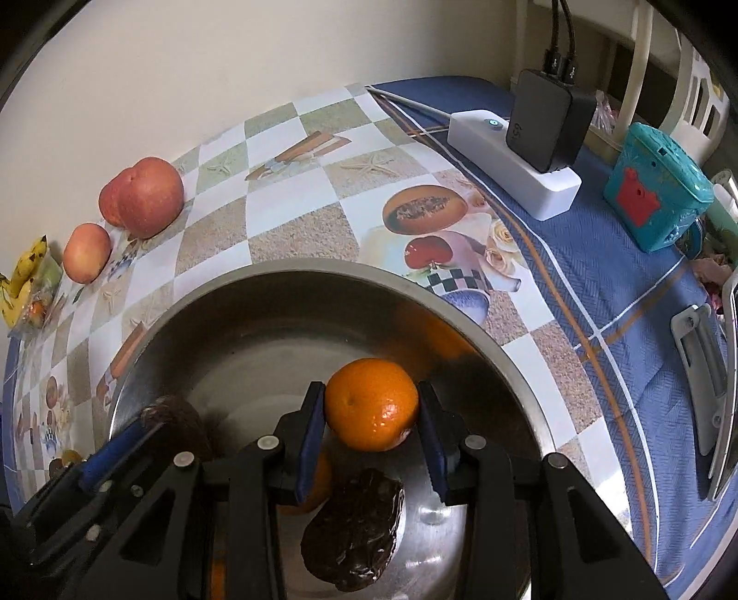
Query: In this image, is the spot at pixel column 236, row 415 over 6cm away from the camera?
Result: yes
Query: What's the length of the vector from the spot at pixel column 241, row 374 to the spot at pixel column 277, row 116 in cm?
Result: 29.6cm
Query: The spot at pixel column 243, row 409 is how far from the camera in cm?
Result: 13.6cm
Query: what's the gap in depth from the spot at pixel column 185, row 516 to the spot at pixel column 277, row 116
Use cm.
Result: 21.7cm
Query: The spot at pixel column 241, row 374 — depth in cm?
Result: 14.2cm
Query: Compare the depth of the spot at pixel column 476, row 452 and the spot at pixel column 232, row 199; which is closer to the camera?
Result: the spot at pixel column 476, row 452
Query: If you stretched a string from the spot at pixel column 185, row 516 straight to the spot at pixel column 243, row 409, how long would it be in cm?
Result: 9.5cm
